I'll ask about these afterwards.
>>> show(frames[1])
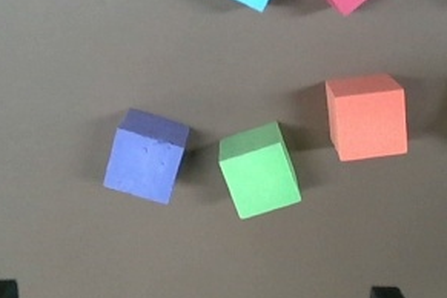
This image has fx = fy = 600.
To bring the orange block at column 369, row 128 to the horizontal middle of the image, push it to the left.
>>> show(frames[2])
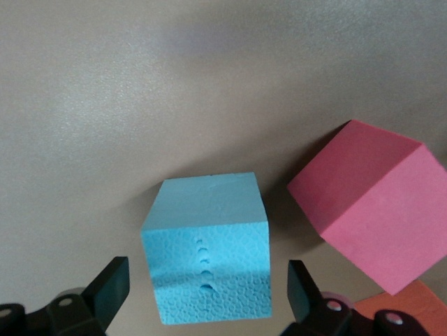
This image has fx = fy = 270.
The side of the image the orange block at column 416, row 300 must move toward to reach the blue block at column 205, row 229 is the left.
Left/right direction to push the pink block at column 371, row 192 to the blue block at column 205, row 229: left.
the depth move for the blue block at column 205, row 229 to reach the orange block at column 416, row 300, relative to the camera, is farther
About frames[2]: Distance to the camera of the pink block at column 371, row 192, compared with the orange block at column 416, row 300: closer.
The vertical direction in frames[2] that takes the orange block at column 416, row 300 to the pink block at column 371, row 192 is up.
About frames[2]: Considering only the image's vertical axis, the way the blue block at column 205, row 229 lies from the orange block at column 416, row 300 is up.
